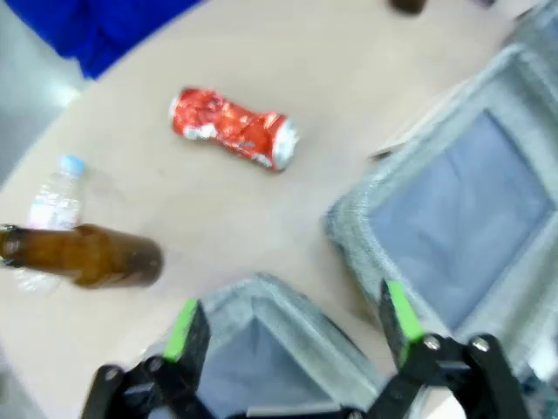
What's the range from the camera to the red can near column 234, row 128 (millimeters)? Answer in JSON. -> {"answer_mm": 298}
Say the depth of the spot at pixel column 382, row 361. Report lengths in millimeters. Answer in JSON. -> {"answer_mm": 289}
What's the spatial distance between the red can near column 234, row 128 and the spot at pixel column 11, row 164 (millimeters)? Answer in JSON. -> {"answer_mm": 1528}
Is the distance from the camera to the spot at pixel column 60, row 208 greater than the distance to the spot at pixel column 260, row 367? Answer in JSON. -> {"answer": true}
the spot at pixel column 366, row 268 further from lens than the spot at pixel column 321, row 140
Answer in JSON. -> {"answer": false}
